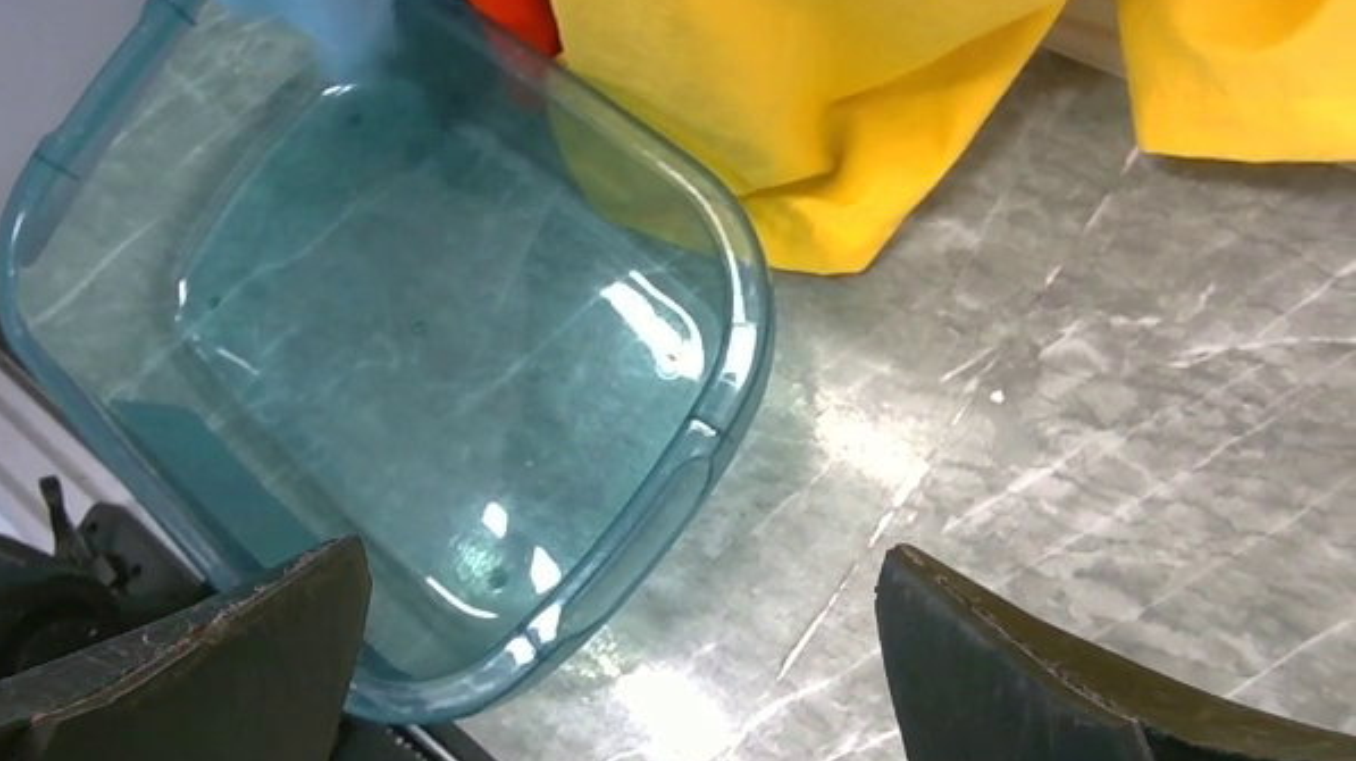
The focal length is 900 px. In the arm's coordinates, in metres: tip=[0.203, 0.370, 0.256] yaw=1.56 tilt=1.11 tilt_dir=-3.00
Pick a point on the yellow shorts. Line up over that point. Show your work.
Yellow shorts: pixel (857, 73)
Going straight down, the gripper lands at: (812, 614)
Error right in the image ≈ 0.034 m
Error up in the image ≈ 0.208 m
Image right, in the arm's axes = (cos(yaw), sin(yaw)) = (cos(1.56), sin(1.56)) = (0.011, 1.000)
Image up, in the arm's axes = (-sin(yaw), cos(yaw)) = (-1.000, 0.011)
Move = error right × image right + error up × image up = 0.034 × (0.011, 1.000) + 0.208 × (-1.000, 0.011) = (-0.208, 0.036) m
New position = tip + move = (0.203, 0.370) + (-0.208, 0.036) = (-0.005, 0.406) m
Distance to move = √((-0.208)² + 0.036²) = 0.211 m
Lined up before moving (within 0.02 m)? 0.211 ≥ 0.02, so no
